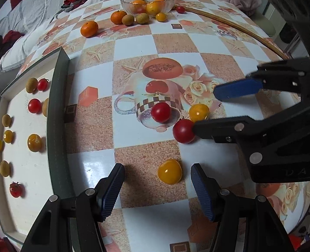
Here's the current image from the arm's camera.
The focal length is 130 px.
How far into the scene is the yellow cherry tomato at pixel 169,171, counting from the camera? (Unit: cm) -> 10.7
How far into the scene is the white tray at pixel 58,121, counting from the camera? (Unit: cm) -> 12.6
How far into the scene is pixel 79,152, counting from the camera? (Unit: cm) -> 13.0
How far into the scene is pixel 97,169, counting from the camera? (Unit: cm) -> 12.4
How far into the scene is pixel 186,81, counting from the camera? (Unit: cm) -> 15.9
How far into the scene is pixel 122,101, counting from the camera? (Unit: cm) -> 15.0
